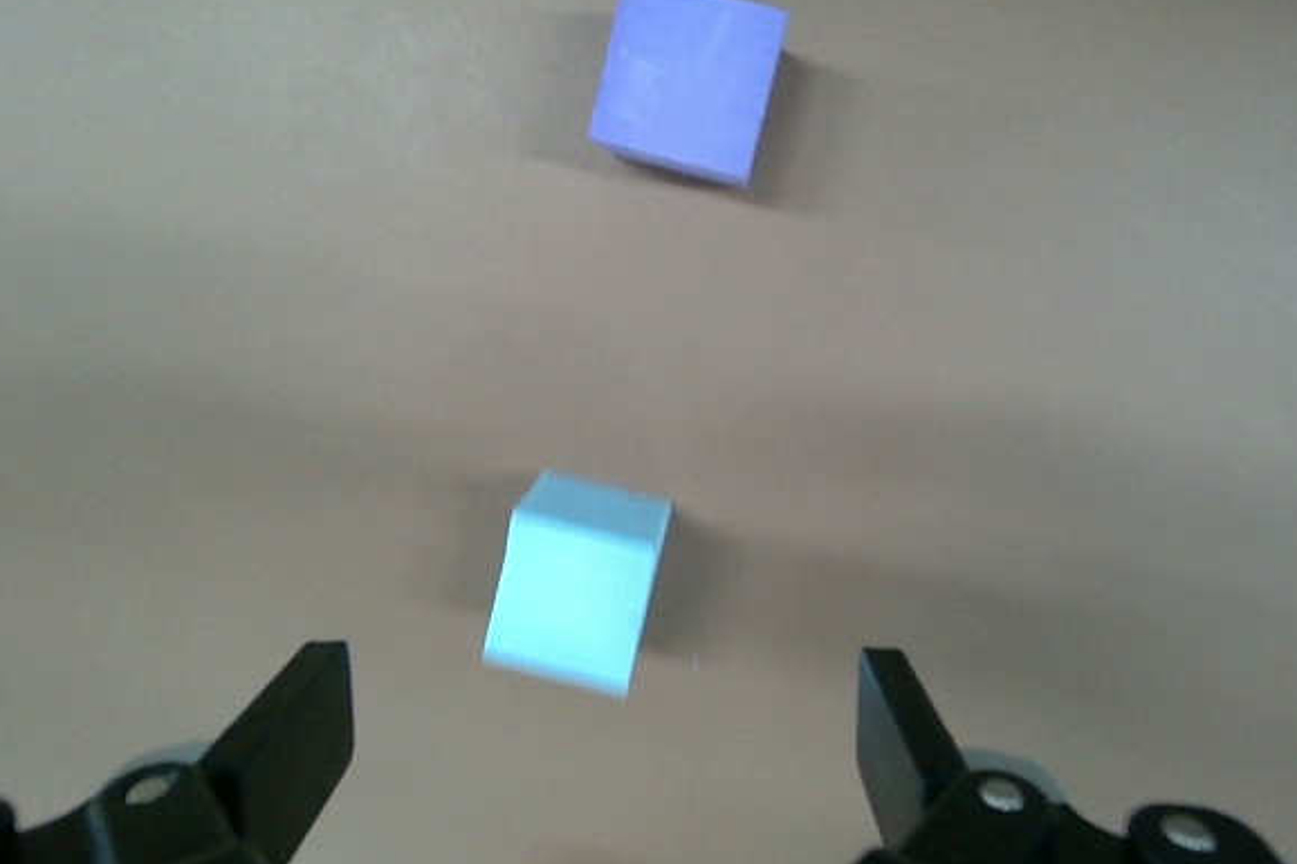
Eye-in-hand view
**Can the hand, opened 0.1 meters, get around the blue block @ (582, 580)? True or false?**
true

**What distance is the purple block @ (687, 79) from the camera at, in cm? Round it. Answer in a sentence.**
The estimated depth of the purple block @ (687, 79) from the camera is 32 centimeters.

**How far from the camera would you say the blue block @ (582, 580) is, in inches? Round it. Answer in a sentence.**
Along the camera's viewing axis, the blue block @ (582, 580) is 13 inches out.

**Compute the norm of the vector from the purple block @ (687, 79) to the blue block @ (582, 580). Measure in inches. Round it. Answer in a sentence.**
From the purple block @ (687, 79) to the blue block @ (582, 580) it is 7 inches.

